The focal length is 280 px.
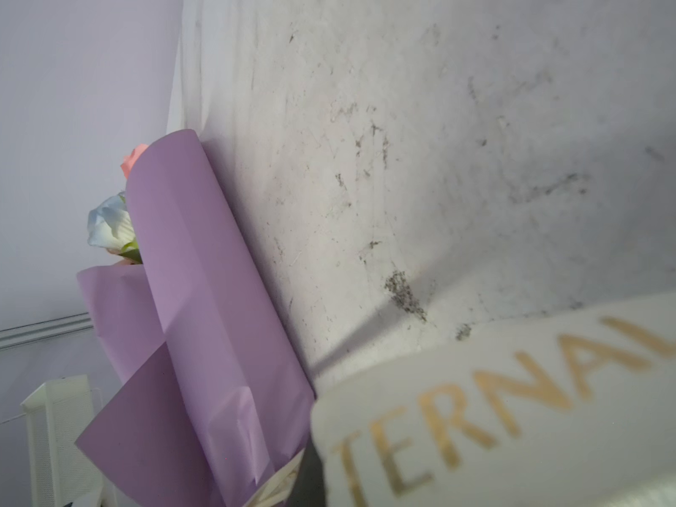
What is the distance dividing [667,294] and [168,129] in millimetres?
496

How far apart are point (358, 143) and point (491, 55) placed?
69 mm

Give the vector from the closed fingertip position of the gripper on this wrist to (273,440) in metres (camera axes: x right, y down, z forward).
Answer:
(-0.040, 0.066, 0.093)

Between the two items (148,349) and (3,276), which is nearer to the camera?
(148,349)

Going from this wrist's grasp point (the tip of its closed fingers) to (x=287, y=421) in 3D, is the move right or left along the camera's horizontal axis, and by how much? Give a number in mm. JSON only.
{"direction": "left", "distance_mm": 33}

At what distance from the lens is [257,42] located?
0.211 metres

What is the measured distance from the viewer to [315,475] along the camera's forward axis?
0.063 m

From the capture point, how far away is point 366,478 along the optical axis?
0.062m

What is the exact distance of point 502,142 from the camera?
0.342 ft

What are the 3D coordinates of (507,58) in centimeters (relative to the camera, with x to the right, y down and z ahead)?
(6.0, -6.5, 10.0)

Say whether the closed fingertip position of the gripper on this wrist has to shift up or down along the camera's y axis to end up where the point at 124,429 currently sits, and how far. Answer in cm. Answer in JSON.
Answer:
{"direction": "down", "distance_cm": 6.6}

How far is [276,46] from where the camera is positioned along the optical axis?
196 mm

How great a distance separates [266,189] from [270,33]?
0.104 metres

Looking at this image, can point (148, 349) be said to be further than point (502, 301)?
Yes

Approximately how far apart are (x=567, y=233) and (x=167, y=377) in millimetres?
269

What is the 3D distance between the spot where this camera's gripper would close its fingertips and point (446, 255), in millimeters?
75

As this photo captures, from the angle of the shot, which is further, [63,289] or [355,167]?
[63,289]

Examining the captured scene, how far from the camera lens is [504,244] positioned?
108 mm

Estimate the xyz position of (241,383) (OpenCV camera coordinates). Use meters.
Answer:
(-0.064, 0.081, 0.190)

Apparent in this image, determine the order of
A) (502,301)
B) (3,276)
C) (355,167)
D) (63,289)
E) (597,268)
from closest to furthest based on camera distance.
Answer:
1. (597,268)
2. (502,301)
3. (355,167)
4. (3,276)
5. (63,289)

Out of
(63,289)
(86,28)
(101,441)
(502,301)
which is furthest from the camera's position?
(63,289)

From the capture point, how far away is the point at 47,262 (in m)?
0.525

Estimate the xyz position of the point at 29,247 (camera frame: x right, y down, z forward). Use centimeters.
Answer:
(-53.3, -1.0, 48.3)

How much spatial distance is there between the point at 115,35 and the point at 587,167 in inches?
17.87

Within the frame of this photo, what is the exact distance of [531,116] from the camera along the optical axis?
9.7 cm

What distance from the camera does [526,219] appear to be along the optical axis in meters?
0.102

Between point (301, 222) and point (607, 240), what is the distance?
0.514 ft
